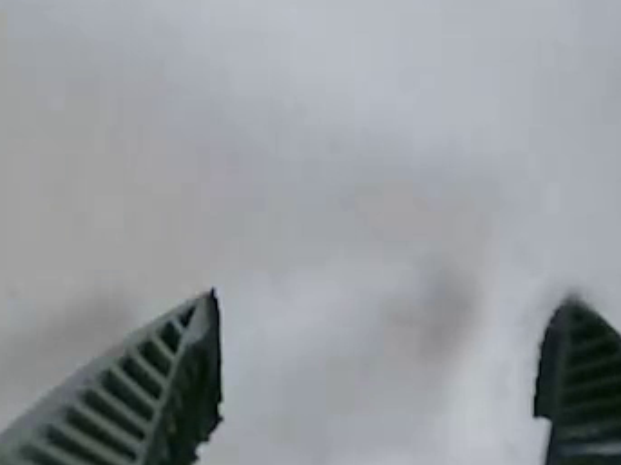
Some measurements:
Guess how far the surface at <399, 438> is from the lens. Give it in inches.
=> 5.7 in
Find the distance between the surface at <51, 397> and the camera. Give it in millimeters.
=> 102 mm
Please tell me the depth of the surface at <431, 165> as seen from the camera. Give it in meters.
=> 0.143 m
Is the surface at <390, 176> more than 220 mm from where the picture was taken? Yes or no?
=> no
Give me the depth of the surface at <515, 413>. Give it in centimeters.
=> 14.7 cm
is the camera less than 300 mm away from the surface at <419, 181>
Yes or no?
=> yes
